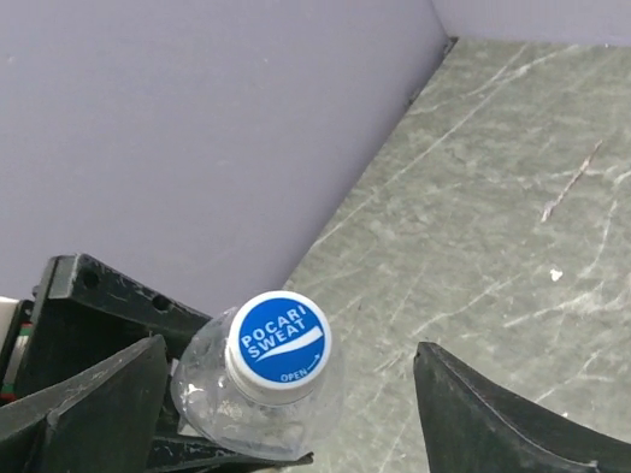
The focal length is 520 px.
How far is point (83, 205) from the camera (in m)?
0.578
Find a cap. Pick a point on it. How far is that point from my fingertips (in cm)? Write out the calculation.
Where the fingertips would meet: pixel (287, 351), depth ≈ 14.9 cm
Cap: pixel (278, 332), depth ≈ 14.9 cm
Ahead = object depth - fingertip depth = 14.9 - 14.9 = 0.0 cm
Right of the fingertips ≈ -0.3 cm
Down from the fingertips ≈ -0.5 cm
Straight-line distance = sqrt(ahead^2 + right^2 + down^2) = sqrt(0.0^2 + (-0.3)^2 + (-0.5)^2) = 0.6 cm
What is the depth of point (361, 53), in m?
0.703
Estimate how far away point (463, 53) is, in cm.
72.5
